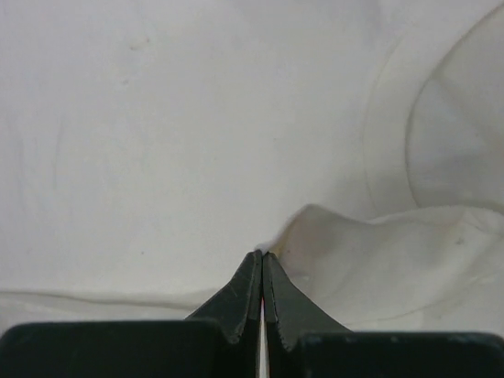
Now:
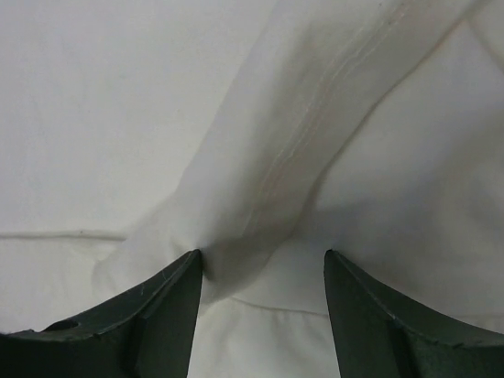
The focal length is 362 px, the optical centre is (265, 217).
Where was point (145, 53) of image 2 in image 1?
[187, 123]
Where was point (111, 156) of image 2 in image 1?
[165, 193]
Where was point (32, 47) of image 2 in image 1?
[103, 125]
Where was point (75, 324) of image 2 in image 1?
on the gripper
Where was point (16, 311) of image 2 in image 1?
hidden
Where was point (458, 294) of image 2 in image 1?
[410, 252]
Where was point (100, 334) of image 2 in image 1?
on the gripper
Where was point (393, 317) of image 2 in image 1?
on the gripper
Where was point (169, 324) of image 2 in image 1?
on the gripper
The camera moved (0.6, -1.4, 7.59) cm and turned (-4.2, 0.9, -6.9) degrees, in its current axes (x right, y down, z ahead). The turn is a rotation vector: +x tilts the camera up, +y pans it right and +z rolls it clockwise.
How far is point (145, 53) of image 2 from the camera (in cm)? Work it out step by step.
In image 1: (187, 123)
Lens distortion: small
With the camera's turn undone = (187, 123) rotated by (4.2, -0.9, 6.9) degrees = (193, 84)
Parallax in x = 193 - 145 = 48 px
Pixels from centre = 193 - 265 = -72 px
Depth = (focal length * move right - pixels from centre * move ahead) / parallax = (362 * 0.6 - (-72) * 7.59) / 48 = (217.2 - (-546.48)) / 48 = 763.68 / 48 = 15.9 cm
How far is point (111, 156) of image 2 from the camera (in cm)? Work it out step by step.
In image 1: (165, 193)
Lens distortion: small
With the camera's turn undone = (165, 193) rotated by (4.2, -0.9, 6.9) degrees = (163, 154)
Parallax in x = 163 - 111 = 52 px
Pixels from centre = 163 - 265 = -102 px
Depth = (focal length * move right - pixels from centre * move ahead) / parallax = (362 * 0.6 - (-102) * 7.59) / 52 = (217.2 - (-774.18)) / 52 = 991.38 / 52 = 19.1 cm
